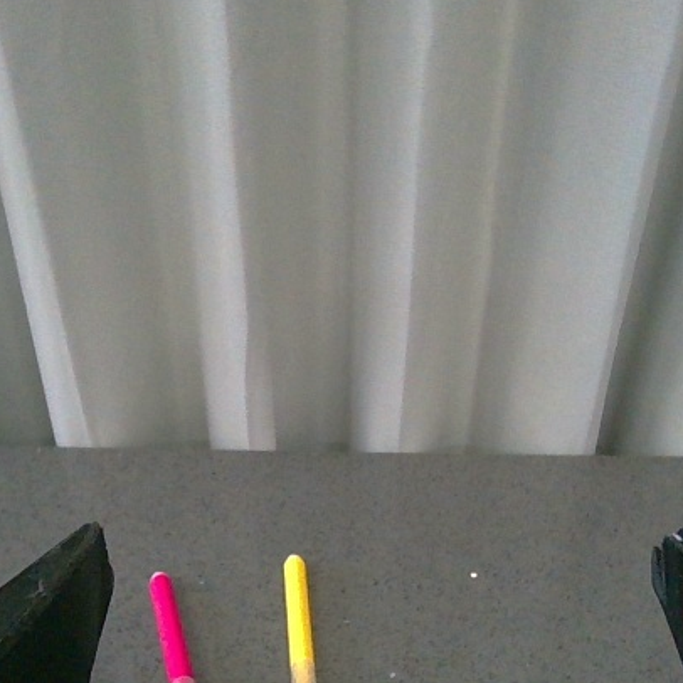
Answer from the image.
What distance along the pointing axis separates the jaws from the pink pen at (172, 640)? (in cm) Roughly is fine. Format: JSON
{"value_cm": 22}
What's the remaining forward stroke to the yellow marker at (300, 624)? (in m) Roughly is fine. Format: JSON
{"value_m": 0.23}
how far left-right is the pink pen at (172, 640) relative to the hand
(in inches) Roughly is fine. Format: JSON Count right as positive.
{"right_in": -4}
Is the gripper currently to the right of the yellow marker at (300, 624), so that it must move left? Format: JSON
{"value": true}
